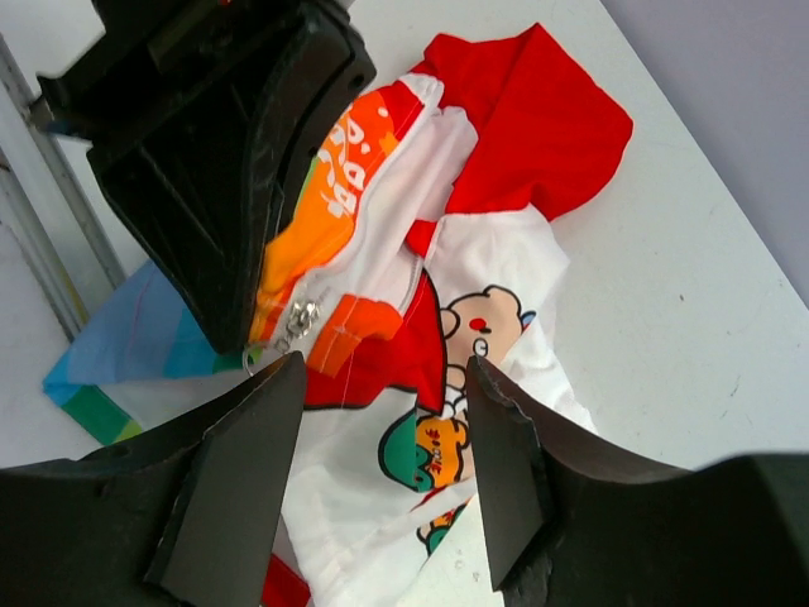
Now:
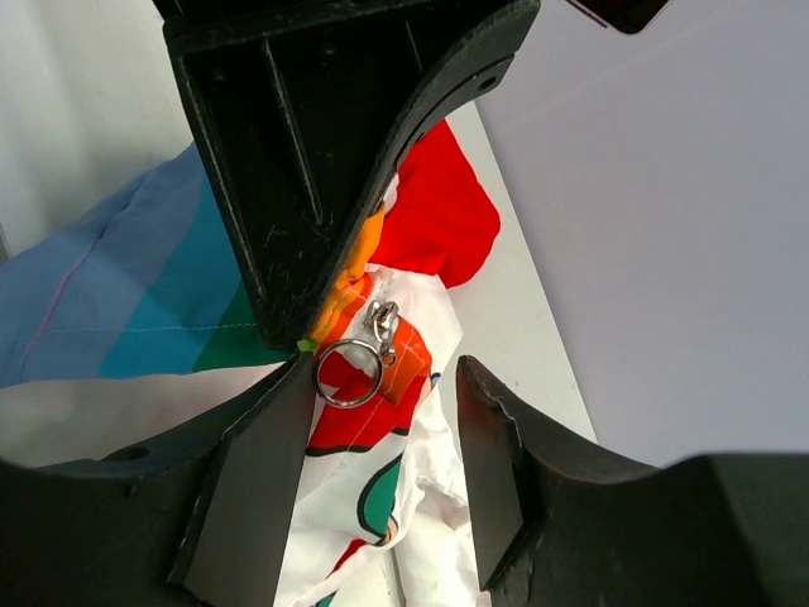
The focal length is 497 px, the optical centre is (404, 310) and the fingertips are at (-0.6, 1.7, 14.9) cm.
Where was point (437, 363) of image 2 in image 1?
[530, 301]
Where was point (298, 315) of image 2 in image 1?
[230, 332]
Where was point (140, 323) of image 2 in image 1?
[185, 334]
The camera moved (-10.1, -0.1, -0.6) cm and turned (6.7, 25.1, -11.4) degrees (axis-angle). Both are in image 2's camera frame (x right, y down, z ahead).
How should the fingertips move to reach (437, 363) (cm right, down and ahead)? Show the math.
In image 1: (530, 301)
Lens distortion: small
With the camera's turn undone = (530, 301) rotated by (-6.7, -25.1, 11.4) degrees = (303, 363)
Disparity in x = 303 - 437 = -134 px
Pixels from centre = 303 - 404 = -101 px
Depth = (focal length * move right - pixels from centre * move ahead) / disparity = (497 * (-10.1) - (-101) * (-0.6)) / (-134) = (-5019.7 - 60.6) / (-134) = -5080.3 / (-134) = 37.9 cm
Right of the camera = (x - centre x) * depth / focal length = (437 - 404) * 37.9 / 497 = 2.5 cm
Down from the camera = (y - centre y) * depth / focal length = (363 - 310) * 37.9 / 497 = 4.0 cm
From the fingertips = (right, down, depth) - fingertips = (2.5, 4.0, 37.9) - (-0.6, 1.7, 14.9) = (3.1, 2.3, 23.0) cm
Would the fingertips close on that exact spot? no
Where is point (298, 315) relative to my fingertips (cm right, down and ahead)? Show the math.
In image 1: (230, 332)
Lens distortion: small
With the camera's turn undone = (230, 332) rotated by (-6.7, -25.1, 11.4) degrees = (-93, 335)
Disparity in x = -93 - 298 = -391 px
Pixels from centre = -93 - 404 = -497 px
Depth = (focal length * move right - pixels from centre * move ahead) / disparity = (497 * (-10.1) - (-497) * (-0.6)) / (-391) = (-5019.7 - 298.2) / (-391) = -5317.9 / (-391) = 13.6 cm
Right of the camera = (x - centre x) * depth / focal length = (298 - 404) * 13.6 / 497 = -2.9 cm
Down from the camera = (y - centre y) * depth / focal length = (315 - 310) * 13.6 / 497 = 0.1 cm
From the fingertips = (right, down, depth) - fingertips = (-2.9, 0.1, 13.6) - (-0.6, 1.7, 14.9) = (-2.3, -1.6, -1.3) cm
Would the fingertips close on that exact spot? no
